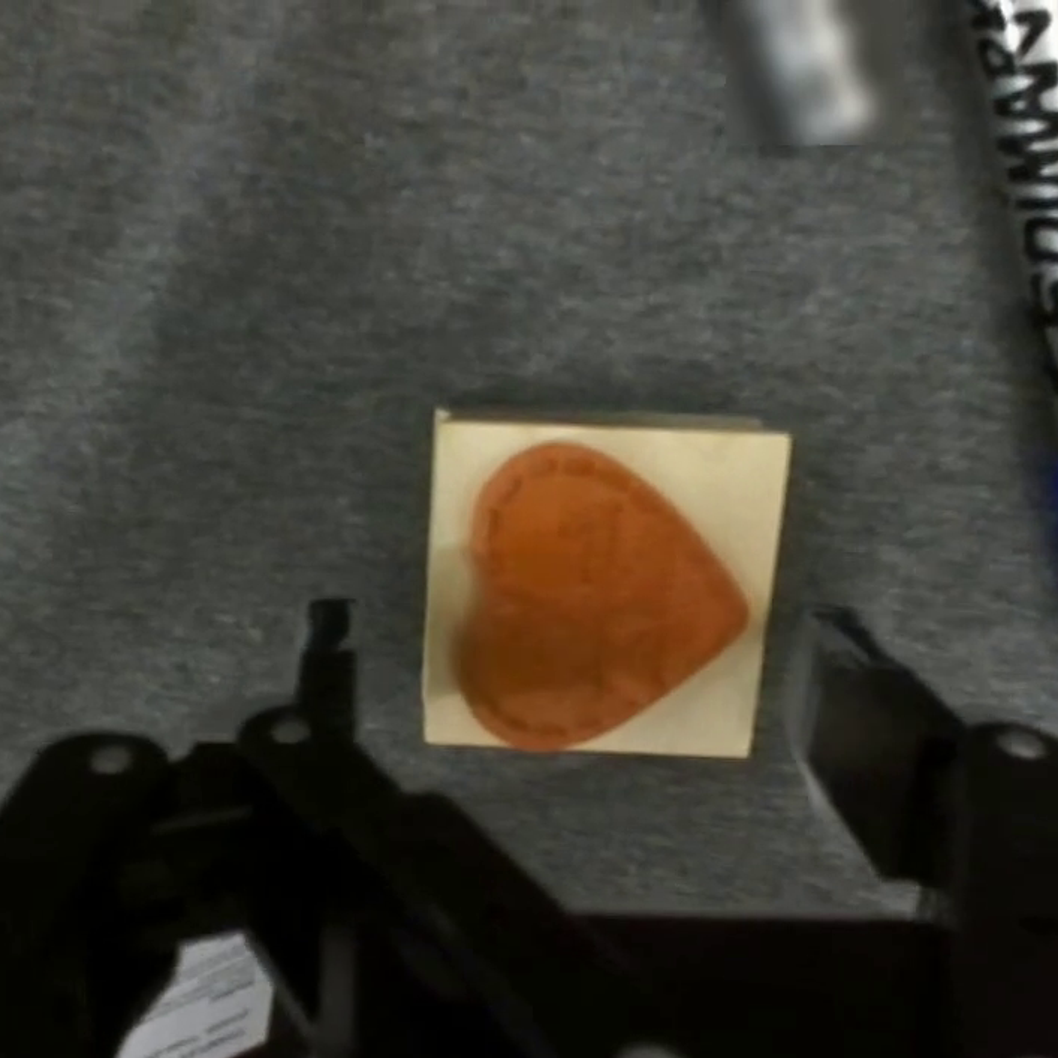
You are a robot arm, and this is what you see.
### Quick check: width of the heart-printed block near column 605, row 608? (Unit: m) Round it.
0.04

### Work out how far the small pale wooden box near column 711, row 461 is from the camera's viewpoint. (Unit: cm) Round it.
16

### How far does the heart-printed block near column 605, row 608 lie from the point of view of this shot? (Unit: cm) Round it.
17

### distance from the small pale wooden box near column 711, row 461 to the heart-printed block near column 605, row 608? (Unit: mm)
27

